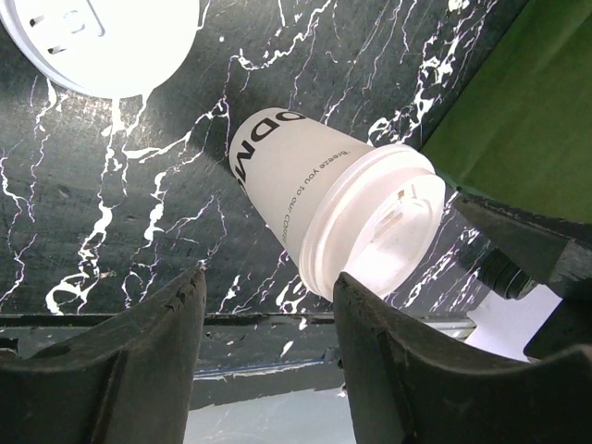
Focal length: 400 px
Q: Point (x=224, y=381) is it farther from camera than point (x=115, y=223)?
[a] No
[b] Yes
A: [b] Yes
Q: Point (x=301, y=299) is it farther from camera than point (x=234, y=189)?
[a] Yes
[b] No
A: [a] Yes
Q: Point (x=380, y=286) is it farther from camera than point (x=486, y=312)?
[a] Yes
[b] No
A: [b] No
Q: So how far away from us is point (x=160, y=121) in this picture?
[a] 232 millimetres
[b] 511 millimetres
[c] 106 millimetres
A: [a] 232 millimetres
